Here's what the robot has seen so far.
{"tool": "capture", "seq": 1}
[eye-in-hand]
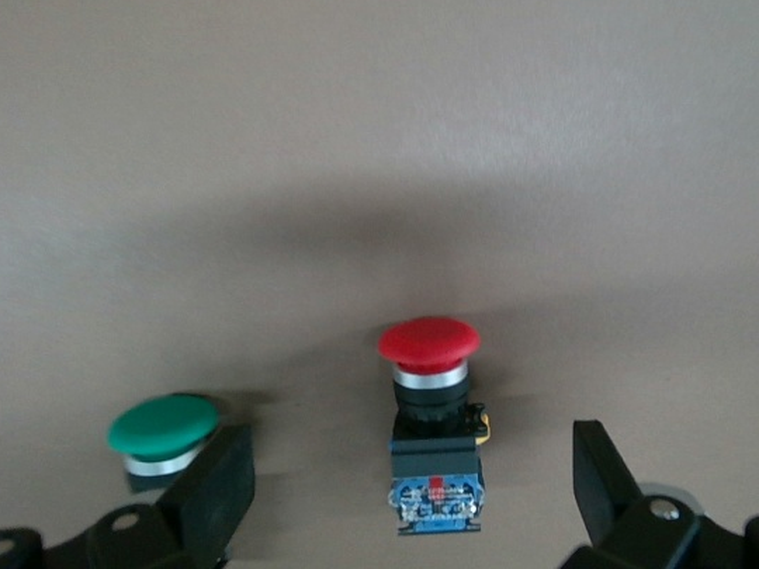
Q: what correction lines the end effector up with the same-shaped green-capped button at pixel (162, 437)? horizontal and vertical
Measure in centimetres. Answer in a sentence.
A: You point straight at the same-shaped green-capped button at pixel (162, 437) after moving 10 cm left and 2 cm down.
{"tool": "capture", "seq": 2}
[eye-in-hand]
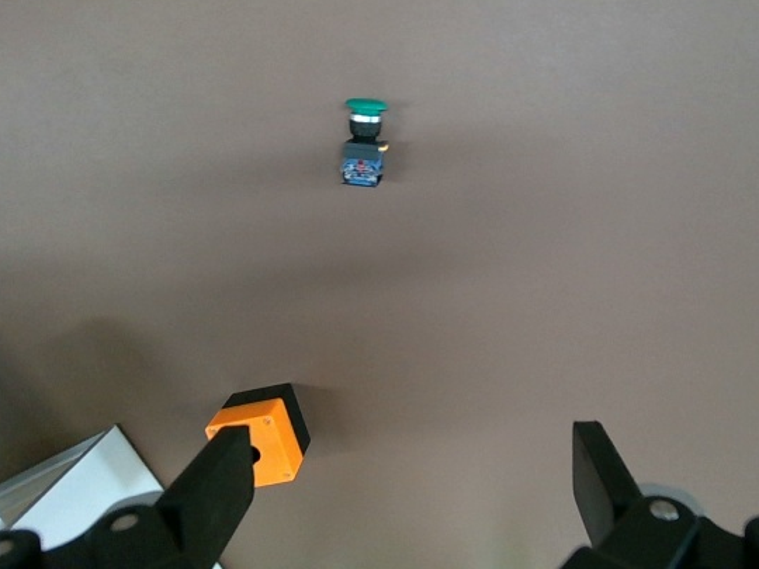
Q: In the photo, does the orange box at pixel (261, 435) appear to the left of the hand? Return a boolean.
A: True
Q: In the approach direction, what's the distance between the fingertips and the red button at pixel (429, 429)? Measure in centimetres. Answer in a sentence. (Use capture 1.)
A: The approach-axis offset between the TCP and the red button at pixel (429, 429) is 5 cm.
